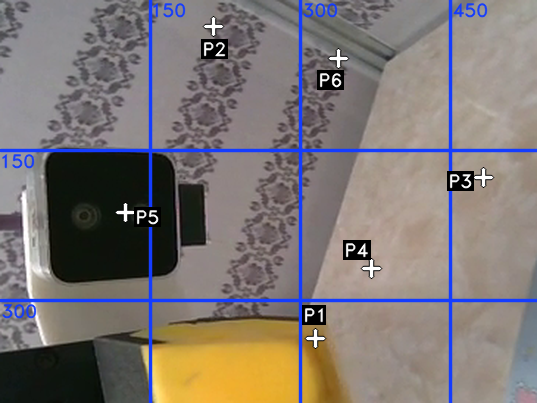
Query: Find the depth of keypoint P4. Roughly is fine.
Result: Approx. 0.62 m
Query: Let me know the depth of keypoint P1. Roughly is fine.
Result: Approx. 0.12 m
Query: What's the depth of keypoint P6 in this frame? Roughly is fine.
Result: Approx. 0.87 m
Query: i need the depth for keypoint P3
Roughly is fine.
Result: Approx. 0.49 m
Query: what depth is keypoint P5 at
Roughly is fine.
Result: Approx. 0.19 m
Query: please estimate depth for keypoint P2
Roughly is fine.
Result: Approx. 0.82 m
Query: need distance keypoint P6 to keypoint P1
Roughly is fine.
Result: Approx. 0.80 m
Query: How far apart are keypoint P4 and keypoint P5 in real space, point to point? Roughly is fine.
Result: Approx. 0.46 m
